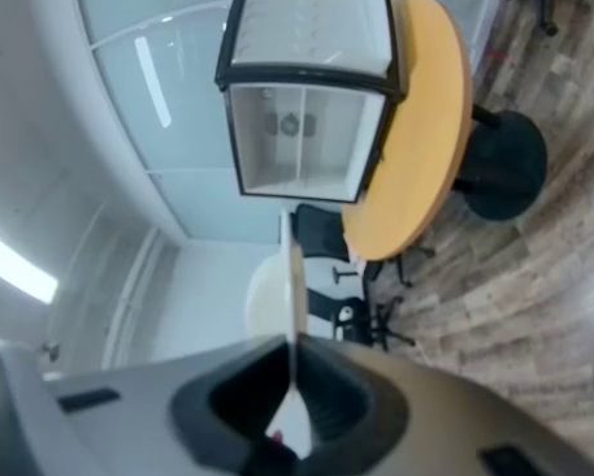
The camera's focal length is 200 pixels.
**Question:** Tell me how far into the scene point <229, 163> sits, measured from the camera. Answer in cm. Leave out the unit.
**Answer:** 140.4

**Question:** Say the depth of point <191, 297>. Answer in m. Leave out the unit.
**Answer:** 2.052

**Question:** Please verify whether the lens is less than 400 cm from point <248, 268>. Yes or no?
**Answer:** Yes

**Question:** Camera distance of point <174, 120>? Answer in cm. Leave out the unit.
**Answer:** 109.7

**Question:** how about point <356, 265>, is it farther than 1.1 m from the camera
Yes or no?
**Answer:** Yes

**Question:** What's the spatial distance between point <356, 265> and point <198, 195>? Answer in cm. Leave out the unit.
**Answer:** 154.7

